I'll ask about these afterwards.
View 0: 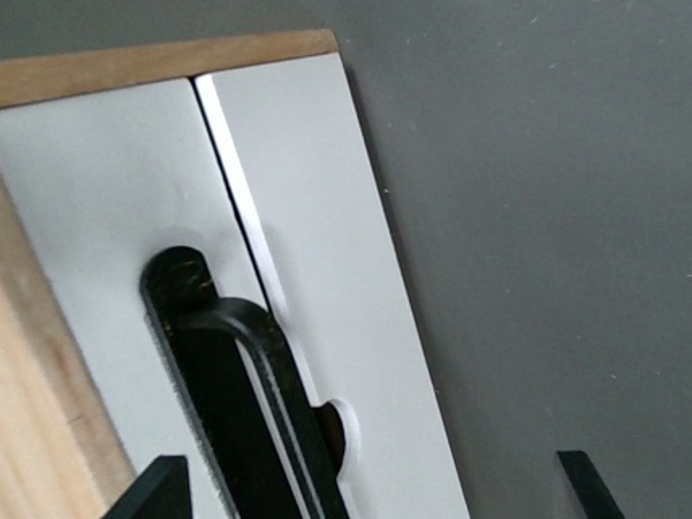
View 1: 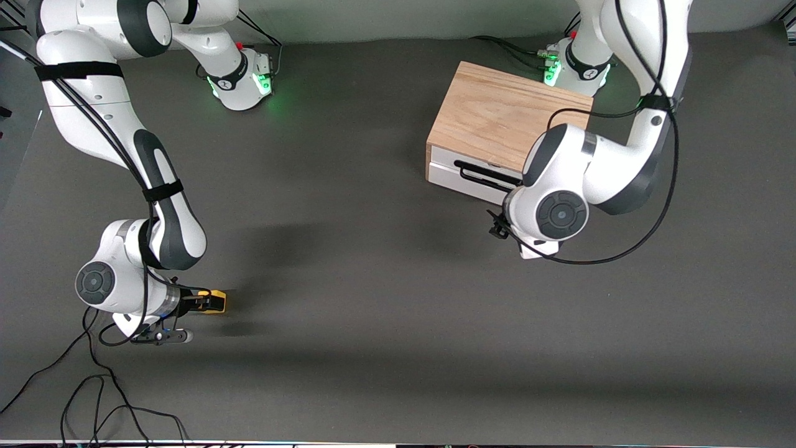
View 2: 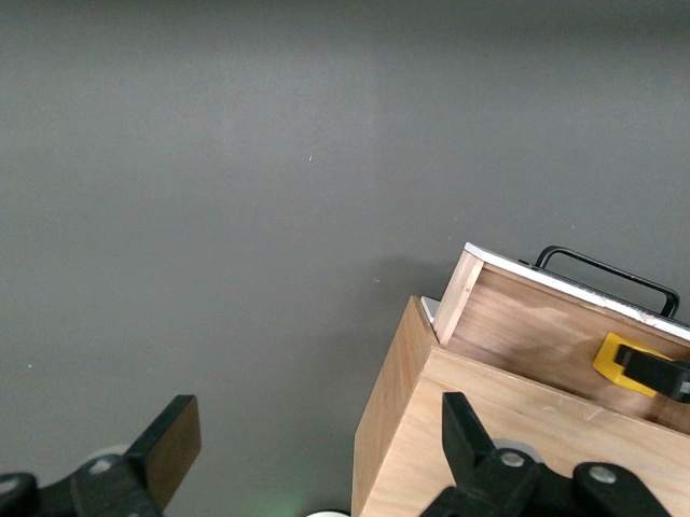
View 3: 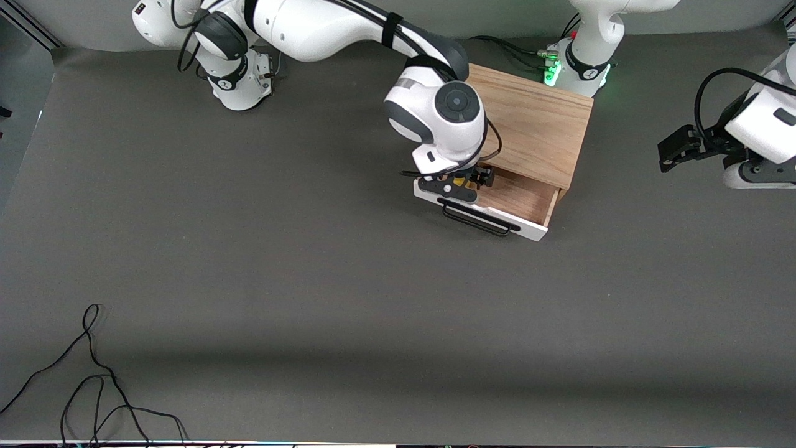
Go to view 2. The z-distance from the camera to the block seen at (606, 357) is 0.493m.
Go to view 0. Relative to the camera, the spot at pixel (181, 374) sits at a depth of 0.213m.
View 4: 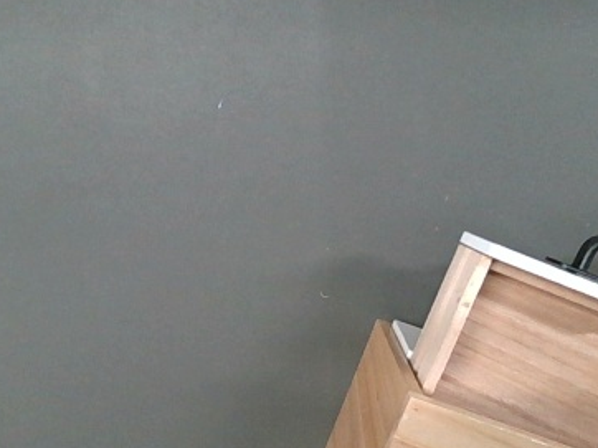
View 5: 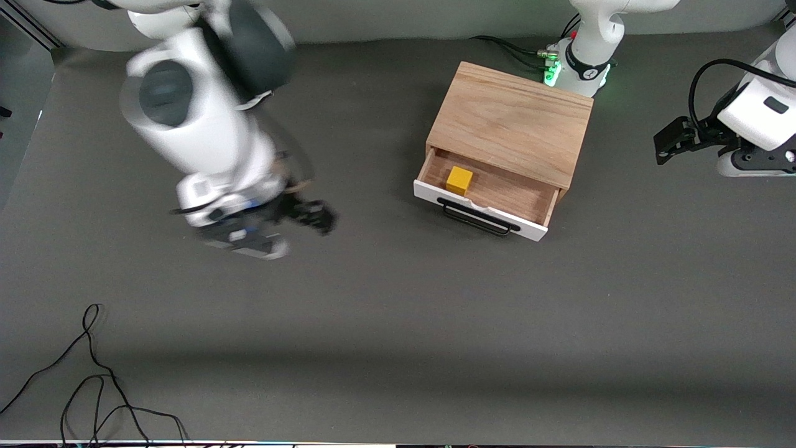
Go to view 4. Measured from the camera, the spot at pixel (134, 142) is 0.606m away.
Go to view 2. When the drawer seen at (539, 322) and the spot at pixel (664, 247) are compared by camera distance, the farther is the spot at pixel (664, 247).
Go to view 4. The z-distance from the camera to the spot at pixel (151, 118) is 0.604m.
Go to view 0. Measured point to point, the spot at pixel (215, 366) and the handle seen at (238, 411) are 0.018m apart.
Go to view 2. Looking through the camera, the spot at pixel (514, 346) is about 0.512m away.
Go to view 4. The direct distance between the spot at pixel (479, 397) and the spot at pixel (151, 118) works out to 0.380m.
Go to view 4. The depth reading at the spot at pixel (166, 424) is 0.638m.
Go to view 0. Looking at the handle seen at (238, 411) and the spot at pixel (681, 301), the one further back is the spot at pixel (681, 301).
